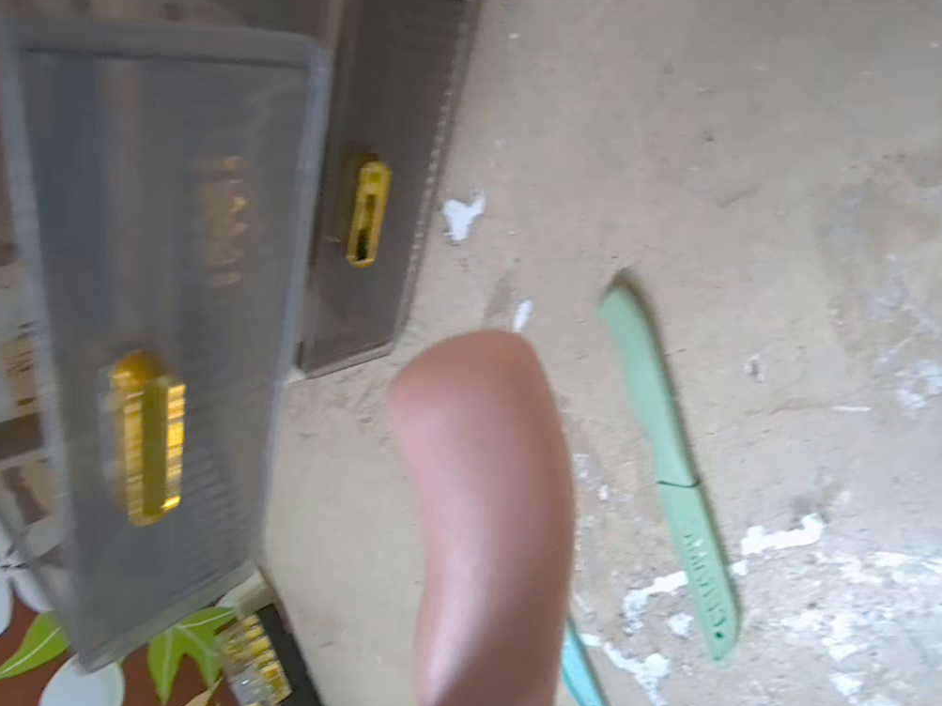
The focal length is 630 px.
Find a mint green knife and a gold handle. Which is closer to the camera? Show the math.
Mint green knife: at (643, 363), depth ≈ 27.9 cm
Gold handle: at (148, 398), depth ≈ 15.2 cm
Compare the depths: 15.2 < 27.9
Closer: gold handle
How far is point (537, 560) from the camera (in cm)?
7.4
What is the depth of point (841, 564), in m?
0.25
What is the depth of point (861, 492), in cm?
24.0
